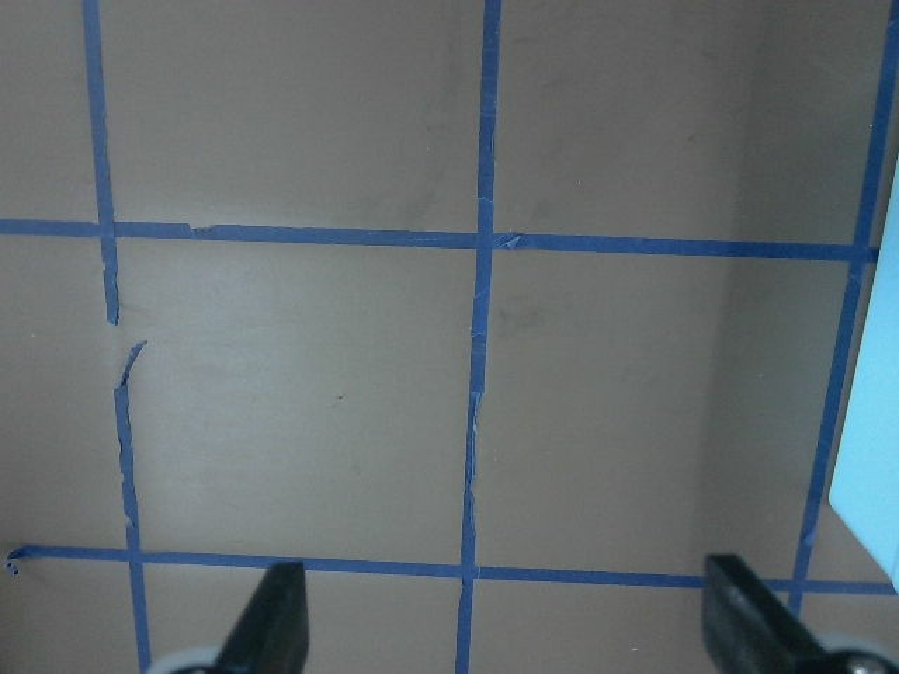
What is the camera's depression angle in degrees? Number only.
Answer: 76
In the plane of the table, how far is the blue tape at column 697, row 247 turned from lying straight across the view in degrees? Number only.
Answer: 2
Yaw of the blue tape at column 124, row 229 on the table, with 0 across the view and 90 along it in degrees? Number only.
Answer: 2
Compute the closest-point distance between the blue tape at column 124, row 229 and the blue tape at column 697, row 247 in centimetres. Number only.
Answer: 1.3
